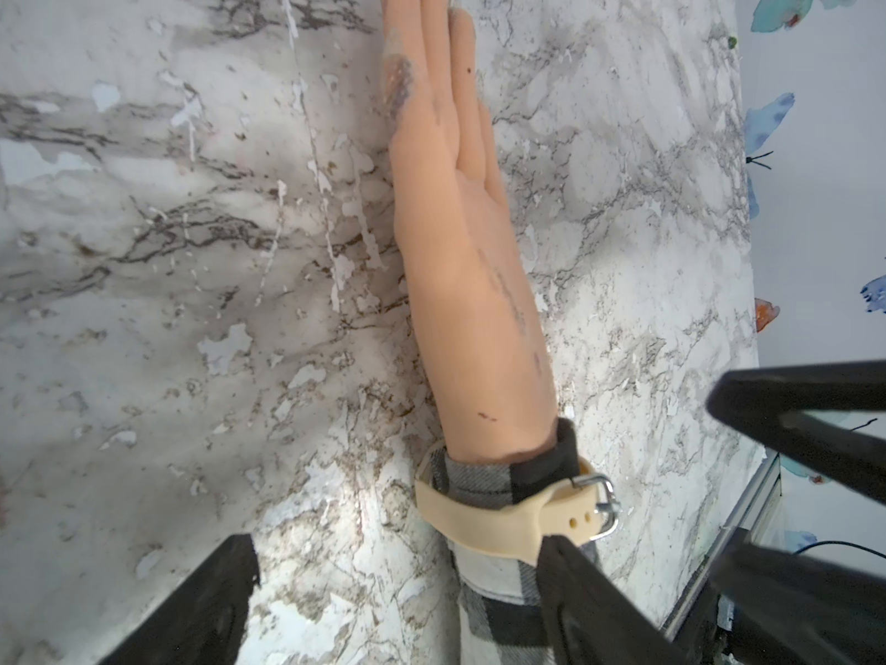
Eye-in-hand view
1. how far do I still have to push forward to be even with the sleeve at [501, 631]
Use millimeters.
13 millimeters.
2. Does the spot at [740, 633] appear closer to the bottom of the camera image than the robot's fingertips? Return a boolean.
True.
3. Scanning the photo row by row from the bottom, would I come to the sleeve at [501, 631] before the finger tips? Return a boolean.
True.
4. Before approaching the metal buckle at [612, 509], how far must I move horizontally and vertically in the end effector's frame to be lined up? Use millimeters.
Right by 78 millimeters; down by 22 millimeters.
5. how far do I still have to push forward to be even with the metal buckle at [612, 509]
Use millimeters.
31 millimeters.
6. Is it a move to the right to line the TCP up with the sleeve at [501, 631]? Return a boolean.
True
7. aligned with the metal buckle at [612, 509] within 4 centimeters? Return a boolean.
False
